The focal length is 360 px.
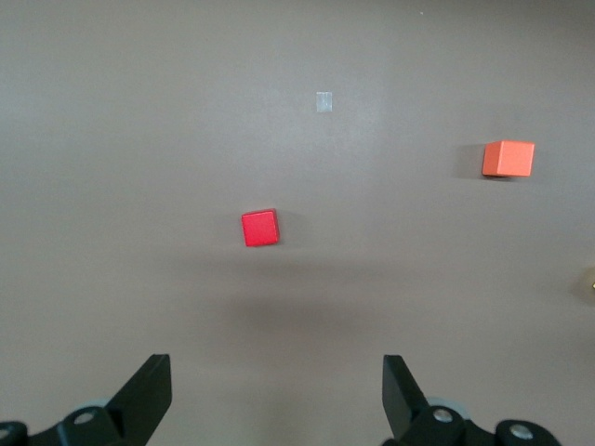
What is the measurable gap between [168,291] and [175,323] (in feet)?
0.190

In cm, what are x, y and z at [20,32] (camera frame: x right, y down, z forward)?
(-43.0, -29.8, 55.1)

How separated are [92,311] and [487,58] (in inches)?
30.04

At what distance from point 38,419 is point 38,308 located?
207 millimetres

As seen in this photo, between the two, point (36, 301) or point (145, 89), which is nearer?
point (145, 89)

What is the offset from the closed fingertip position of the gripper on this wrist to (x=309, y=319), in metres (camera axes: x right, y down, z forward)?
(0.025, 0.094, 0.445)

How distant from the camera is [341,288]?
23.68 inches

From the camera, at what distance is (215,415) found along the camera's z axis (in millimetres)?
635

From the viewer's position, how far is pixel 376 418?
63.3 cm

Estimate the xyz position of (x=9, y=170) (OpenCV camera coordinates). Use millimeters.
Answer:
(-473, -92, 580)

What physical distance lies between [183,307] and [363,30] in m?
0.530

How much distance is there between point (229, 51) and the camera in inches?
21.74

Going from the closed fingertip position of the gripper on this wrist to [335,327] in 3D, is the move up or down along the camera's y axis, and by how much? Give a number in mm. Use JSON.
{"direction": "down", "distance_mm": 108}

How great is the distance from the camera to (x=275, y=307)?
607 millimetres

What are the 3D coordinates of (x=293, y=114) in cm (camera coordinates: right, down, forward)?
(-1.1, -17.6, 56.4)

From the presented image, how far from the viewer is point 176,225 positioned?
590 mm

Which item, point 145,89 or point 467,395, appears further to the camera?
point 467,395

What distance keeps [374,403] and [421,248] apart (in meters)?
0.286

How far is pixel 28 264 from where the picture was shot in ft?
1.972

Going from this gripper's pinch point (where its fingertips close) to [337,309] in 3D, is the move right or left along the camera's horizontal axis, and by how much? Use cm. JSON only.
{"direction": "right", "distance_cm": 7.2}

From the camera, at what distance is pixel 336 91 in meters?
0.559

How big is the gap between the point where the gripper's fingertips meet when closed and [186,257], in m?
0.469

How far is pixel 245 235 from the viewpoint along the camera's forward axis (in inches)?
21.38

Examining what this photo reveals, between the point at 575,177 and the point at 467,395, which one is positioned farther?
the point at 467,395

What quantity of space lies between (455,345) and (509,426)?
57.6 cm
